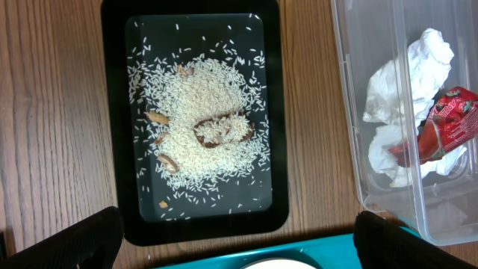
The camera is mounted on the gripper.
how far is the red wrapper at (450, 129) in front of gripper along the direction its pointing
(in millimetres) 204mm
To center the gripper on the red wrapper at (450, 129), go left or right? right
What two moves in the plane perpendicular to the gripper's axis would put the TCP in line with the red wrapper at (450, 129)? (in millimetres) right: 265mm, down: 54mm
